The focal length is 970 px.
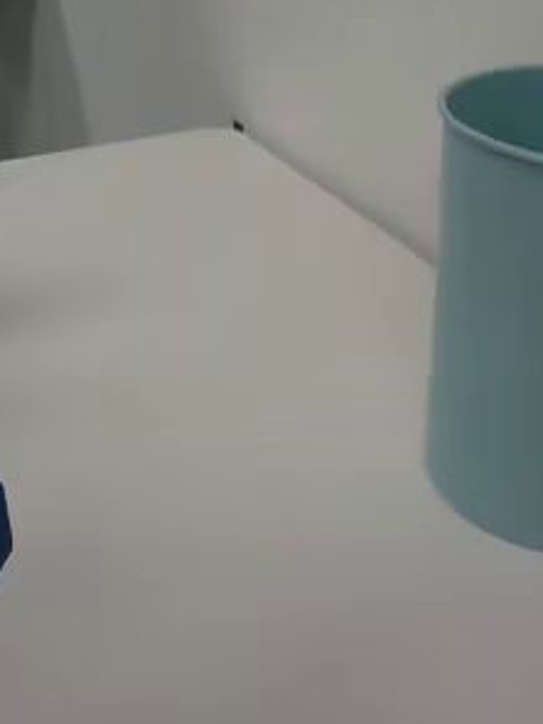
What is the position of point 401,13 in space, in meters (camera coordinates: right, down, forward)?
(0.104, -0.282, 0.750)

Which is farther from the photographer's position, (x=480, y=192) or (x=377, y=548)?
(x=377, y=548)

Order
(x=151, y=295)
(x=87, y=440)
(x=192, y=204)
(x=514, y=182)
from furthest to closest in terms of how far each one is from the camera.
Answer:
1. (x=192, y=204)
2. (x=151, y=295)
3. (x=87, y=440)
4. (x=514, y=182)

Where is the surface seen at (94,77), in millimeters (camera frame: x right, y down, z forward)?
(-281, -453, 1518)

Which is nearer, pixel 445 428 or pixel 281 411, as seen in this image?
pixel 445 428

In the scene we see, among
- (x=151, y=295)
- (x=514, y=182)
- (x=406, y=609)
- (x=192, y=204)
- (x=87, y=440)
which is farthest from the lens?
(x=192, y=204)

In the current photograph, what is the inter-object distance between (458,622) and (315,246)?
0.412m

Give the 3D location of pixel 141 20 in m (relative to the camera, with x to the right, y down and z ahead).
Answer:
(-0.177, -0.461, 1.276)

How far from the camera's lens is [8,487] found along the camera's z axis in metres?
0.572

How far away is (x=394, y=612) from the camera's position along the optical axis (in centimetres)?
48.8

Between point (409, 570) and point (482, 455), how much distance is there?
70mm

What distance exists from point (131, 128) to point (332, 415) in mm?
919

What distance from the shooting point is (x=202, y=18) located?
43.07 inches

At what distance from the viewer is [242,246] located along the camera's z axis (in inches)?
32.44

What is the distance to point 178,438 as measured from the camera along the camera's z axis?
1.986 ft

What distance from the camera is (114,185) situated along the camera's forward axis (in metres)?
0.937

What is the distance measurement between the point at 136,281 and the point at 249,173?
9.59 inches

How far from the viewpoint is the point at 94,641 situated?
0.478m

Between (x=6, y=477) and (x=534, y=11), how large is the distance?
1.455 ft

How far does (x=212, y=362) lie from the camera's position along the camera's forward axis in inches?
26.63

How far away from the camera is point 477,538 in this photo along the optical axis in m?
0.529

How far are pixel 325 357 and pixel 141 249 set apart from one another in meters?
0.221

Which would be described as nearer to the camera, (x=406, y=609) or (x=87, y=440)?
(x=406, y=609)
